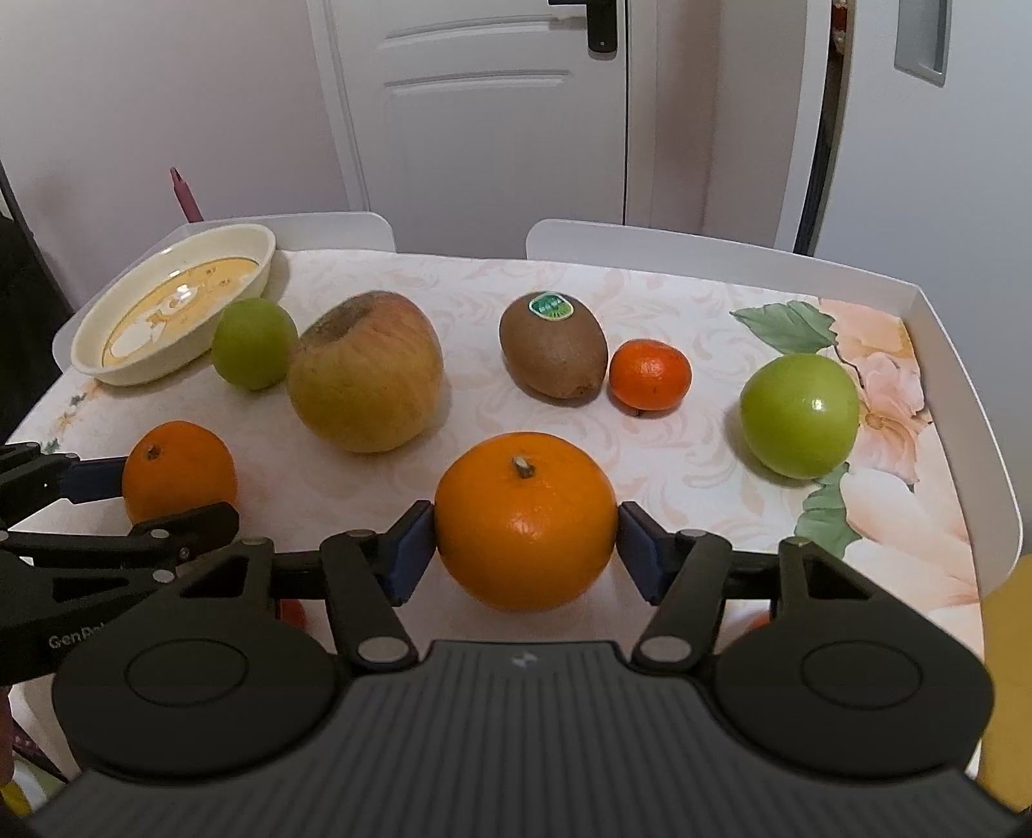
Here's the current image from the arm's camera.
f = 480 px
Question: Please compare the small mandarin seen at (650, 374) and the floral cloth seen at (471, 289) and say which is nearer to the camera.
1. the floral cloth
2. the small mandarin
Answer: 2.

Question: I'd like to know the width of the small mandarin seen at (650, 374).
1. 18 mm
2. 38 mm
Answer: 2.

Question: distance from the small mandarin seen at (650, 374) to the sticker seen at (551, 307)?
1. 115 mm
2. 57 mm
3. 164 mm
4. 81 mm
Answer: 2.

